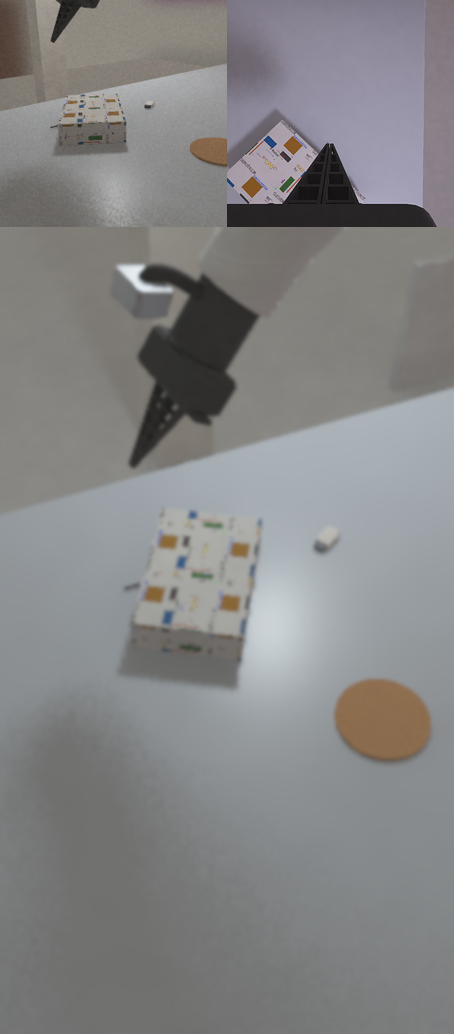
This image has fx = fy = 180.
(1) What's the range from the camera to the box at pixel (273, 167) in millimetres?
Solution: 272 mm
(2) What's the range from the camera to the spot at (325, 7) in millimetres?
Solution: 414 mm
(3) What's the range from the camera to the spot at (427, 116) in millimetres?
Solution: 1260 mm
